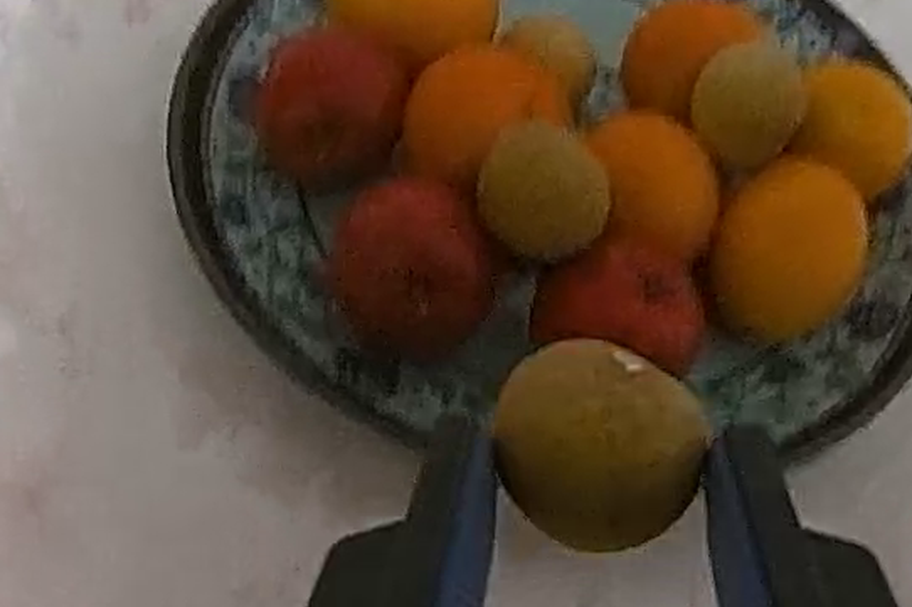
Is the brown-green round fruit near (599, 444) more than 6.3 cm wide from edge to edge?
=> No.
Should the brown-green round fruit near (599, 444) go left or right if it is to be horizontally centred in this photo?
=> left
